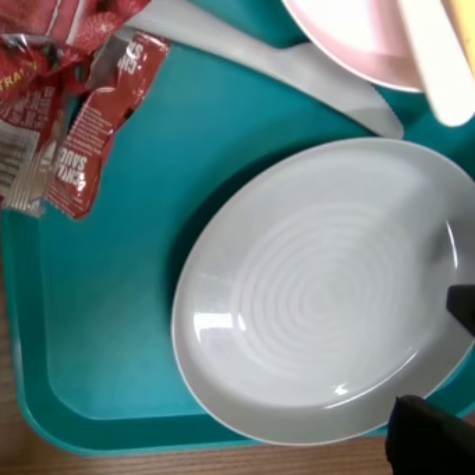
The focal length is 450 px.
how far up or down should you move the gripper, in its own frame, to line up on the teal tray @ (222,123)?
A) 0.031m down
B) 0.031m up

B

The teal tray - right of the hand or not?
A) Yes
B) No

A

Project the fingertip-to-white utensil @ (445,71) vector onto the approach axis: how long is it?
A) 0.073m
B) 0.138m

B

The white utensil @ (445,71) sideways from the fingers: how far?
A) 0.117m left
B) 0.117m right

B

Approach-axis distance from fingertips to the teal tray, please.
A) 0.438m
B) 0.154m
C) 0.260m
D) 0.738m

B

